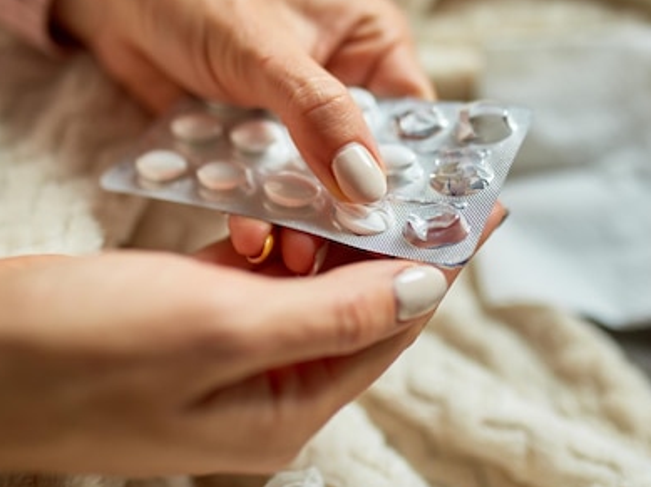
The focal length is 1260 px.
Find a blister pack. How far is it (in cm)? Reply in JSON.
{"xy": [292, 196], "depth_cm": 27.3}
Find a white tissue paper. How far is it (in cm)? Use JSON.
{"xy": [640, 181], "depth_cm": 36.8}
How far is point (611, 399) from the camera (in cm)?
31.0
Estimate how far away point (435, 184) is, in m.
0.273
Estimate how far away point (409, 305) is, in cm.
23.9
